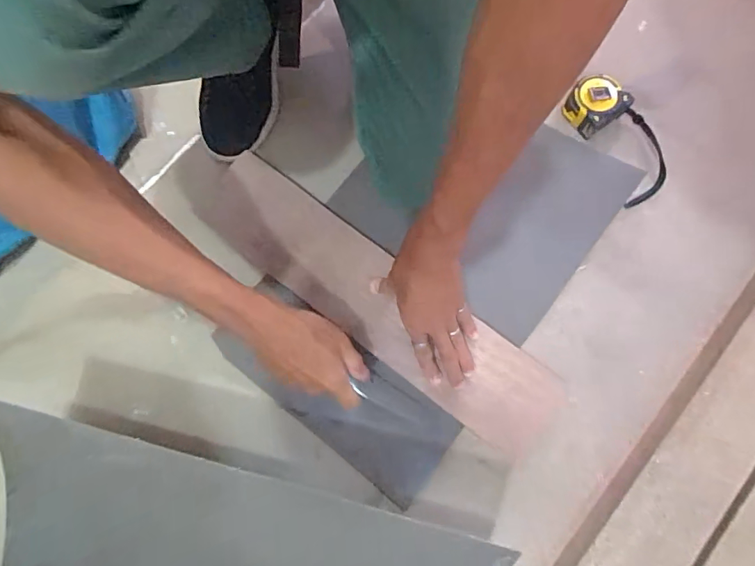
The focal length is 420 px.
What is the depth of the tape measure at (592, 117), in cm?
53.6
